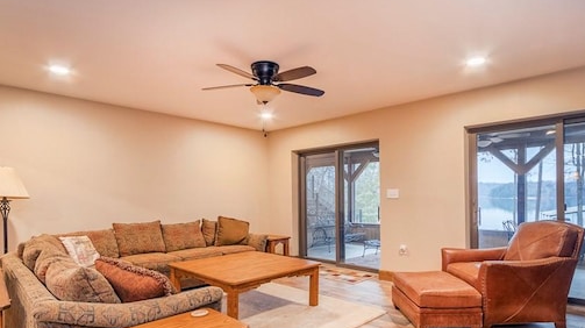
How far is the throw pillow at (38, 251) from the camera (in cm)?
251.4
